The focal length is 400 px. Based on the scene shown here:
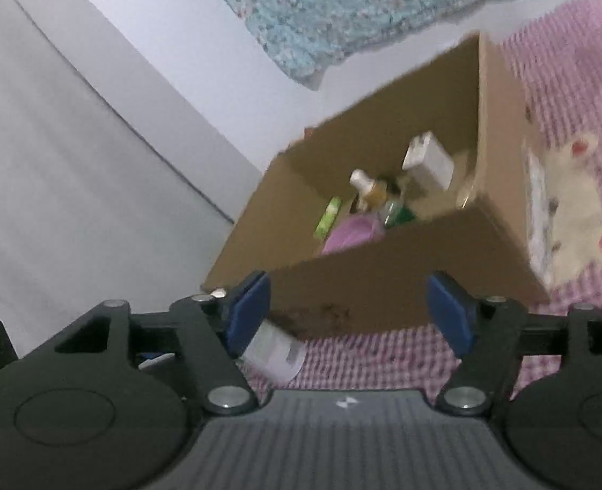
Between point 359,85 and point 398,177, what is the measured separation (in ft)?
3.844

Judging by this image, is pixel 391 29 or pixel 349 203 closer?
pixel 349 203

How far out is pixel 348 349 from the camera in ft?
1.306

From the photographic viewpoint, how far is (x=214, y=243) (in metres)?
1.417

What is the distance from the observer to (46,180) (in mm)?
1084

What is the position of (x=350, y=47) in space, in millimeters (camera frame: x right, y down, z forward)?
(180, -759, 1410)

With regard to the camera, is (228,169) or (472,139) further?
(228,169)

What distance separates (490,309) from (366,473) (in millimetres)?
62

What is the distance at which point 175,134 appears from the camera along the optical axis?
1.226 metres

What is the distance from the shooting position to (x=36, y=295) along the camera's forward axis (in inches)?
40.38

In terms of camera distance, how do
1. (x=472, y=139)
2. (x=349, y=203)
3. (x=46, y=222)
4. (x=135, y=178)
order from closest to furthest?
1. (x=472, y=139)
2. (x=349, y=203)
3. (x=46, y=222)
4. (x=135, y=178)

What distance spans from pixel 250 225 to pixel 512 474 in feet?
1.544

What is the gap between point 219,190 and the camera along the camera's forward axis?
4.420 feet

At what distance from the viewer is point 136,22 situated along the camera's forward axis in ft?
3.435

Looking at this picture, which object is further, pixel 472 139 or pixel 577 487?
pixel 472 139

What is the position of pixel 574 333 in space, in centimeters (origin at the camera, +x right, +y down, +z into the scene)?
(5.8, 2.1, 7.1)

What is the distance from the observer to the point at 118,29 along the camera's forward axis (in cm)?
99.8

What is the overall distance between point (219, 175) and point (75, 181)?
494 millimetres

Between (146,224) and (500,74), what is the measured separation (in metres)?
1.210

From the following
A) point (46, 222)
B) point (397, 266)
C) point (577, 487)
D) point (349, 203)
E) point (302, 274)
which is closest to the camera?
point (577, 487)

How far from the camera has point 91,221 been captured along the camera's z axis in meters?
1.170

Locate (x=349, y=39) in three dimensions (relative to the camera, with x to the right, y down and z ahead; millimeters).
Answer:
(170, -781, 1384)

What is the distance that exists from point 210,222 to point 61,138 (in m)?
0.606
